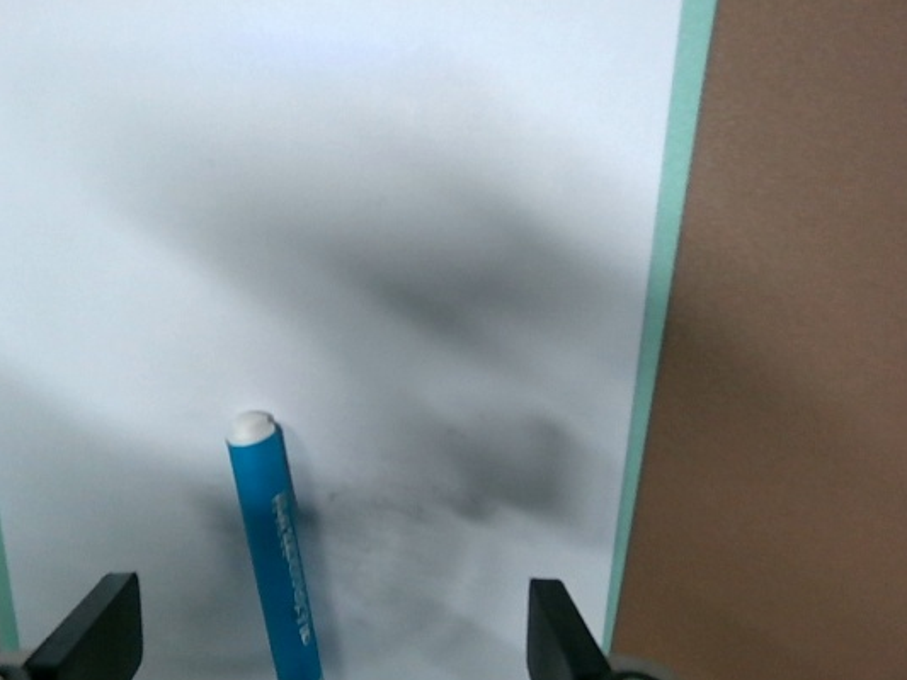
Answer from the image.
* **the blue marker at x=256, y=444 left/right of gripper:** left
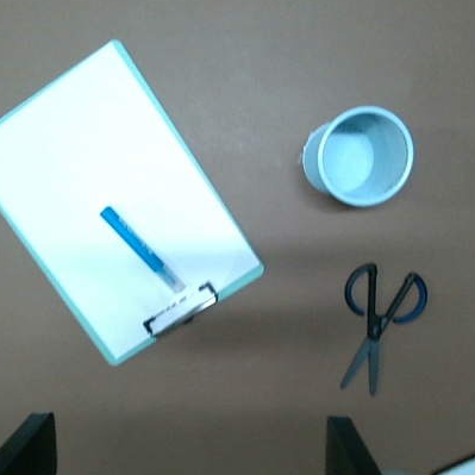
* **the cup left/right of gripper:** right
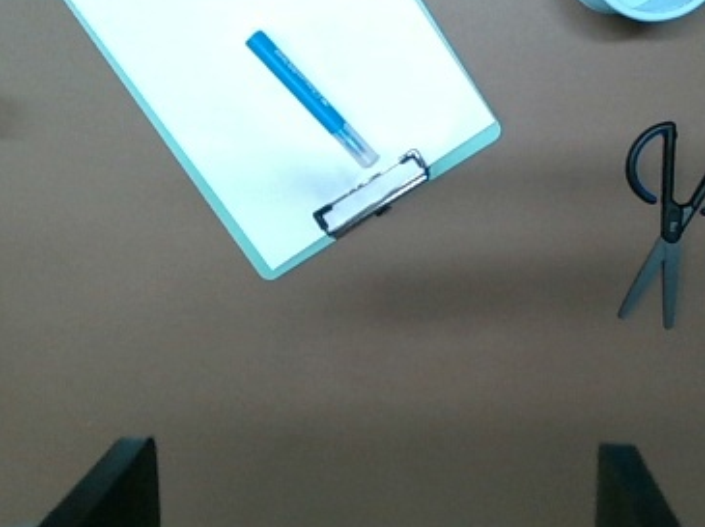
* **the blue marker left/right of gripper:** left
